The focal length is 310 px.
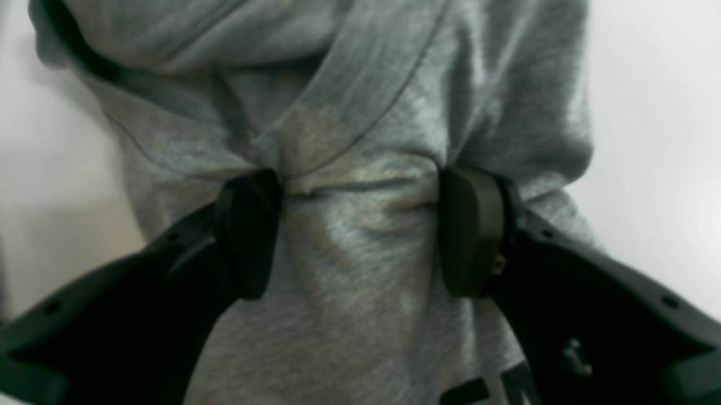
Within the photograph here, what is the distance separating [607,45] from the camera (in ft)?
0.382

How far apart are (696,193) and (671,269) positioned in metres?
0.030

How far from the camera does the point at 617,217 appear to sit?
11.4 cm

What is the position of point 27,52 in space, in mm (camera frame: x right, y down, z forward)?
(-159, -72, 139)

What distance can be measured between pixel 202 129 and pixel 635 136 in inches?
6.36

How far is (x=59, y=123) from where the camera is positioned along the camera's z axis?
0.463ft

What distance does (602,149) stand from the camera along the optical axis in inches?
4.49

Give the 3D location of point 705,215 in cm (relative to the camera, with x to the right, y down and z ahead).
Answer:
(12.6, 0.3, 11.1)

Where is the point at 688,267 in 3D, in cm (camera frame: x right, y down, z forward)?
(12.2, 2.3, 11.3)

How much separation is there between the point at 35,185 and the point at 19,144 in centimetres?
2.1

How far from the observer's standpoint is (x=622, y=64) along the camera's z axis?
4.47 inches

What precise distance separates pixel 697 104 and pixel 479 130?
3.28 inches

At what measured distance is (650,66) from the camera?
0.112 meters

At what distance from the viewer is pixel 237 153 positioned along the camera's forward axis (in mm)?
112

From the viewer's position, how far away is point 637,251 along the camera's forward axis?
0.381ft

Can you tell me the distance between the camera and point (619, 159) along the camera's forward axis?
0.382 ft

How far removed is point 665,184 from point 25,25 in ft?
0.929

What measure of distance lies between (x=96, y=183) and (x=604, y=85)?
0.223m
